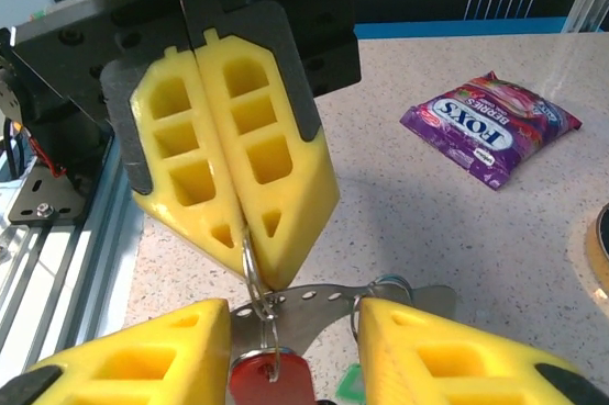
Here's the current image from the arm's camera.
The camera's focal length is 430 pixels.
Q1. Assuming identical actual sizes, which would cover fewer pixels: the green tag at (347, 381) or the red tag at (270, 381)?
A1. The green tag

Q2. If a depth map placed the red tag at (270, 381) at the distance where the green tag at (347, 381) really is, would the mapped distance for the red tag at (270, 381) be too high or too low?
A2. Too high

